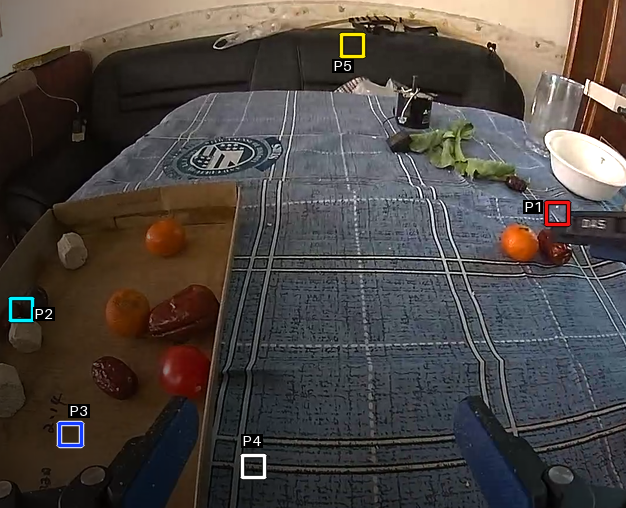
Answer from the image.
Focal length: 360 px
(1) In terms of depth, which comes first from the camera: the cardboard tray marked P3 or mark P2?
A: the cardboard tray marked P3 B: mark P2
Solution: A
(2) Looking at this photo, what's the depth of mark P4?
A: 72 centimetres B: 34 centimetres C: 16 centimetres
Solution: C
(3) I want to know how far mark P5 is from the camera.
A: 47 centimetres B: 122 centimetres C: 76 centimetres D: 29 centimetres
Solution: B
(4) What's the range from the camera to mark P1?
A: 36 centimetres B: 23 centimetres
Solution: A
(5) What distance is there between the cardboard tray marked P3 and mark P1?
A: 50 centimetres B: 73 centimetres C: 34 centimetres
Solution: A
